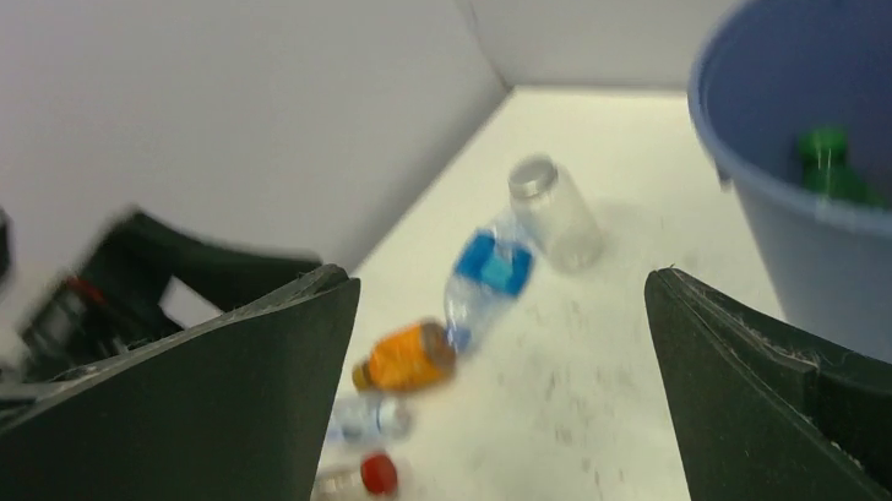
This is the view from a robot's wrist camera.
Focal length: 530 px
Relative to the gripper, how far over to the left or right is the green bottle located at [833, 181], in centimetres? Roughly 21.8 centimetres right.
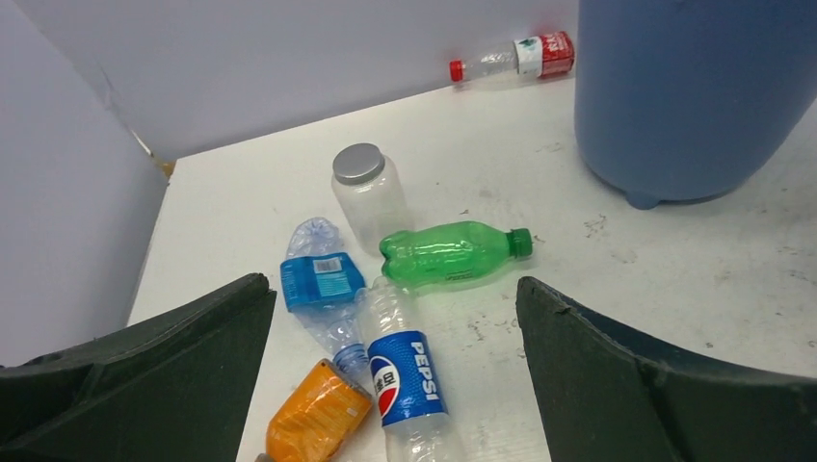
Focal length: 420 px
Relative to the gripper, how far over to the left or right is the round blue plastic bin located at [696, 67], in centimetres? Roughly 22.8 centimetres right.
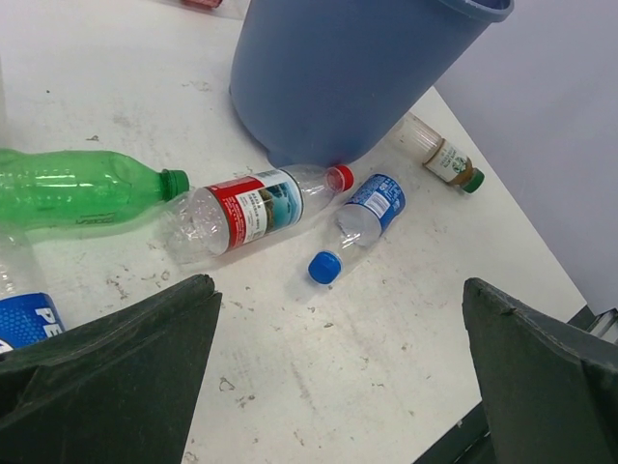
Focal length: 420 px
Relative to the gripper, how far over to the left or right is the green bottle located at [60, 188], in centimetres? Roughly 22.1 centimetres left.
